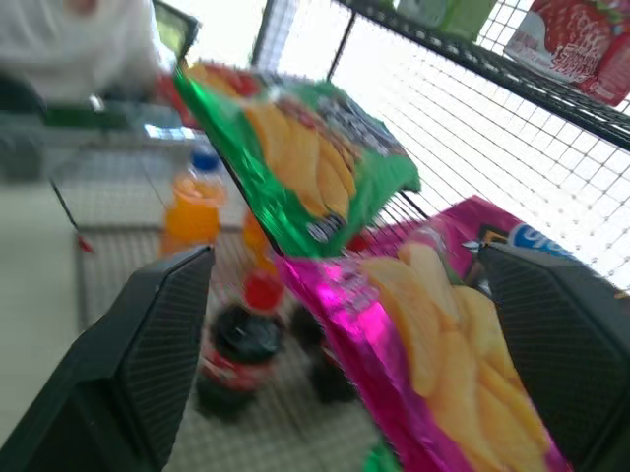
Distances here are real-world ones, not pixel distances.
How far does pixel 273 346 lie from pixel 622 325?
272mm

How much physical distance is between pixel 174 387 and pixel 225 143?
161 millimetres

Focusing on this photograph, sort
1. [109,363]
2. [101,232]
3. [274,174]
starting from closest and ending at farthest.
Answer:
[109,363] → [274,174] → [101,232]

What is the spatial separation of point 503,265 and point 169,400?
78mm

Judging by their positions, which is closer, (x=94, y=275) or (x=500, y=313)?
(x=500, y=313)

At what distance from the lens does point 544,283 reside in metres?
0.076

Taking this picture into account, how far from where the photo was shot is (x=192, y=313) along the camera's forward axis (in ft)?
0.279

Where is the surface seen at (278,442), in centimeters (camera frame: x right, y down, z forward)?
(-2.7, 18.3, 34.1)

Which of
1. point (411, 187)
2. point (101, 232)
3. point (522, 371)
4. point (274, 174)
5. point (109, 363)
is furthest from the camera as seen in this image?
point (101, 232)

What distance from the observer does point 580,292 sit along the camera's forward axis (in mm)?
70

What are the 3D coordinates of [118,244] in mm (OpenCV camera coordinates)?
(-231, 11, 469)

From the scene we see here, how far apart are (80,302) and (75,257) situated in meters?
0.067

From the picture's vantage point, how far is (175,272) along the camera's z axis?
78 millimetres

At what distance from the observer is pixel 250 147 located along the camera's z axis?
0.718 feet

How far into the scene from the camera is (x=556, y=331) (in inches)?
2.83

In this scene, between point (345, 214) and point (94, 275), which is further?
point (94, 275)

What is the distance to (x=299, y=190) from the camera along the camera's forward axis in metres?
0.223

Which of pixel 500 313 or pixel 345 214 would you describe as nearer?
pixel 500 313

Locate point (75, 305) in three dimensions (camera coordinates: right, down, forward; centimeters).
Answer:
(-23.5, 7.1, 38.8)

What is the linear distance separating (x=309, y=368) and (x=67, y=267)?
0.931 feet

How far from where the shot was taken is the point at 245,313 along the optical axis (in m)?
0.315

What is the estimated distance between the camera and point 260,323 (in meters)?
0.309

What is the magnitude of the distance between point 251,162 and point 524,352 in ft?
0.539
